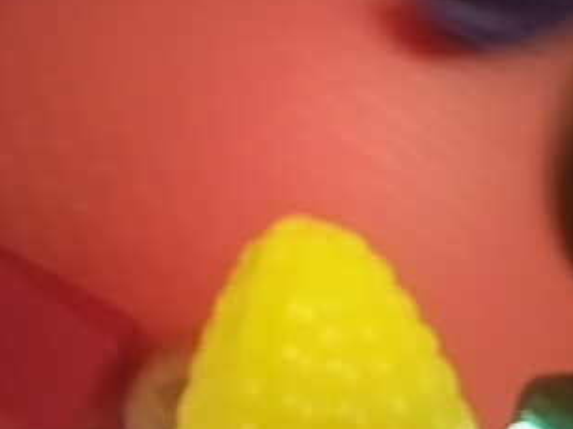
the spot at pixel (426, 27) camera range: 159 mm
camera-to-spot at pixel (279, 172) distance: 159 mm
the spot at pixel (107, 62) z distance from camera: 153 mm
